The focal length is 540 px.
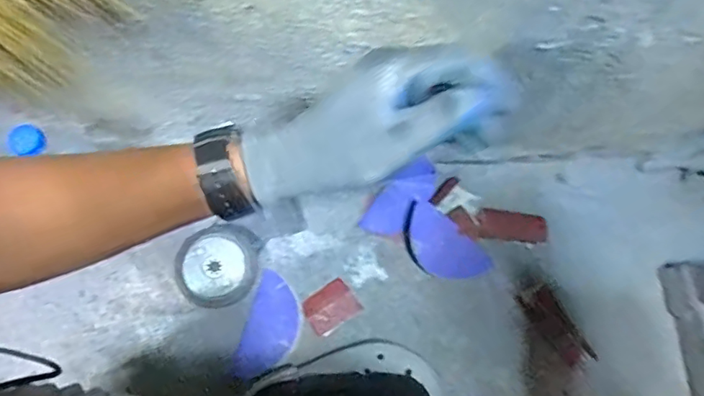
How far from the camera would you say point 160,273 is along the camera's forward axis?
29.22 inches

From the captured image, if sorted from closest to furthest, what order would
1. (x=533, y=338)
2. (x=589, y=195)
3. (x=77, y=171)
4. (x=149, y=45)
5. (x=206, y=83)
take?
(x=77, y=171)
(x=149, y=45)
(x=206, y=83)
(x=533, y=338)
(x=589, y=195)

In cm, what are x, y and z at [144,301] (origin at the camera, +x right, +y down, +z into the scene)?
(-28.5, 14.2, 73.9)

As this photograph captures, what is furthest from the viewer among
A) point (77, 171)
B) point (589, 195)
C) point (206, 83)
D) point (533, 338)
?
point (589, 195)

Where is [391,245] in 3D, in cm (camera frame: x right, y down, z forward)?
(5.7, 6.7, 76.9)

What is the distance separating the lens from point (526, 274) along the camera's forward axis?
75.7cm

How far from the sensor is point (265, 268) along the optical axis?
758 mm

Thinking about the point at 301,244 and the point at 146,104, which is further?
the point at 301,244

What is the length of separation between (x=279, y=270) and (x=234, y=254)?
0.226ft

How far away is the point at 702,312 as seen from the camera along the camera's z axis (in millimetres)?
715

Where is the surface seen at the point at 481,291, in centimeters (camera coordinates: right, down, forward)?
(18.1, 13.1, 74.9)

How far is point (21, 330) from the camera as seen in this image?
71.2cm

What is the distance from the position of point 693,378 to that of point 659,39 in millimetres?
451

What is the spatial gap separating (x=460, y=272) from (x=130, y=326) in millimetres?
458

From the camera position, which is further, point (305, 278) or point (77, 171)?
point (305, 278)

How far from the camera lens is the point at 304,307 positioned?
741mm

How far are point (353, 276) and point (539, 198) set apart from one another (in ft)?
0.986

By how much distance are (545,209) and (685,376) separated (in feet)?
0.913

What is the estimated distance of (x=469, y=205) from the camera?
0.786 m

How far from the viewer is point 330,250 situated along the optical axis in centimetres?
77.0

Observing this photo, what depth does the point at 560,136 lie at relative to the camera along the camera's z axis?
725 mm

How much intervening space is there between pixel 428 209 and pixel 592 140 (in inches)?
9.64
